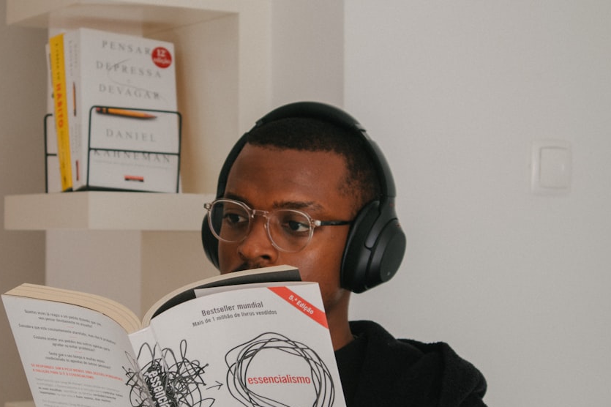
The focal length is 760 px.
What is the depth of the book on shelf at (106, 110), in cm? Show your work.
Edge pixels: (114, 32), (114, 190)
Actual size ≈ 27.9 cm
Apparent size = 190 - 32 = 158 px
Depth = focal length * actual size / apparent size = 760 * 27.9 / 158 = 134.2 cm
